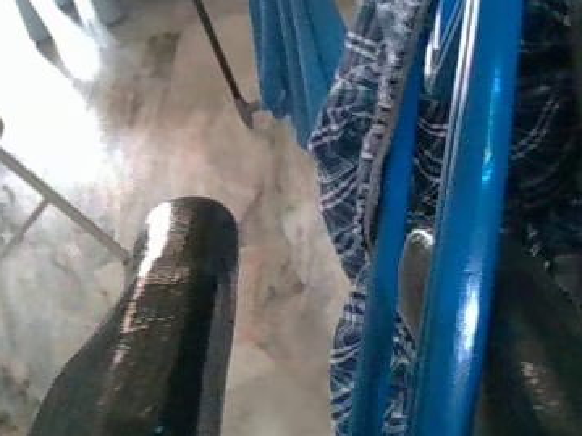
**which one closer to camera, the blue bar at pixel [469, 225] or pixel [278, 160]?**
blue bar at pixel [469, 225]

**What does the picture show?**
Dark gripper fingers reach in near shiny blue bars, with patterned and blue fabric hanging over a pale, mottled floor.

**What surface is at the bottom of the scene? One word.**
Floor

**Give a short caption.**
Clothes hang by shiny bars above a marble-look floor.

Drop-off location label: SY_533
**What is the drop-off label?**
The drop-off label is SY_533.

